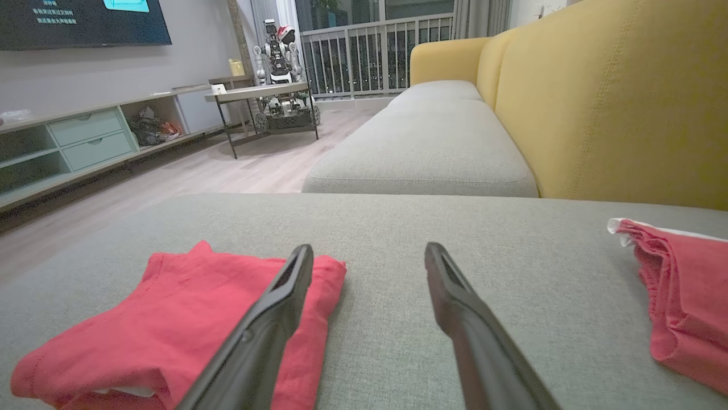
How much farther into the scene does point 536,213 lie than point 575,295? (in centimetres) Digits only.
13.1
Point 642,234 — depth? (in centimetres) Digits only.
22.5
Point 561,21 and point 442,217: which of them is farther from the lens?
point 561,21
Is the camera more than 9 cm away from point 598,314?
yes
